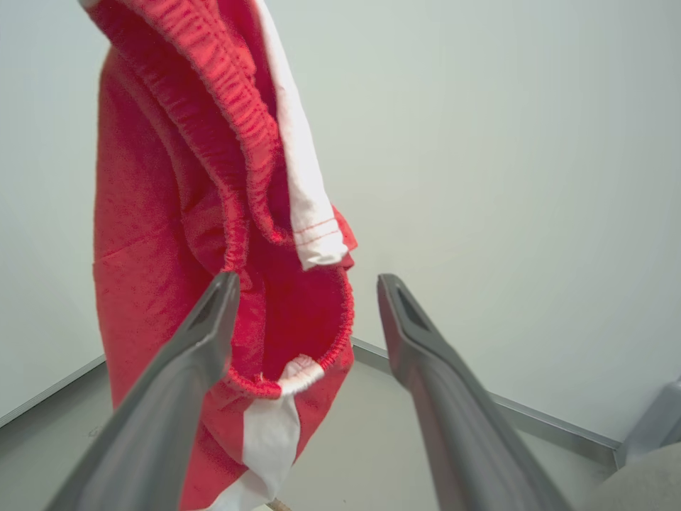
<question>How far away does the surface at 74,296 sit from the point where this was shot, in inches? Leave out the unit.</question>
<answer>21.9</answer>
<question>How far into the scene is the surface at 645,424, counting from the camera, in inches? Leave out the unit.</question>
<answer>24.0</answer>
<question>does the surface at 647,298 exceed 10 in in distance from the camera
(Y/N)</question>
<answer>Y</answer>
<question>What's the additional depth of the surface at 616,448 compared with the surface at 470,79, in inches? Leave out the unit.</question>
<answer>4.6</answer>
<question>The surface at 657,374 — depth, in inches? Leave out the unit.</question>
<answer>23.3</answer>
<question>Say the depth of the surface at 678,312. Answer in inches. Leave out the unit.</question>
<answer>21.7</answer>
